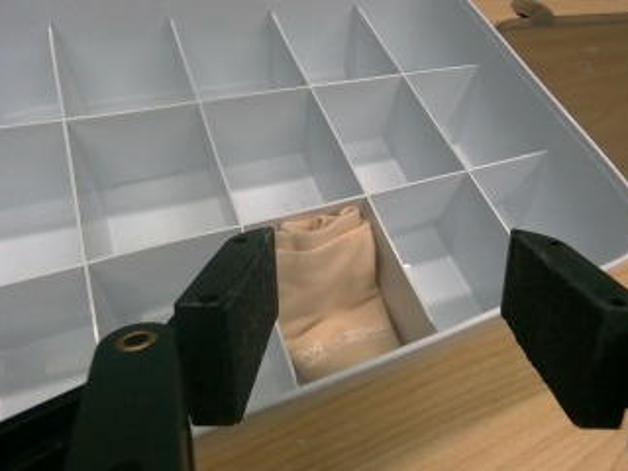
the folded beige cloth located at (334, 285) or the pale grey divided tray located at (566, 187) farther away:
pale grey divided tray
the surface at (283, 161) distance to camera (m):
0.28
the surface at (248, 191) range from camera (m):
0.27
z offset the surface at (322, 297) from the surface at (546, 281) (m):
0.11
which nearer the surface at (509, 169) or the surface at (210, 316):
surface at (210, 316)
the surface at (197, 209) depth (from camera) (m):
0.25
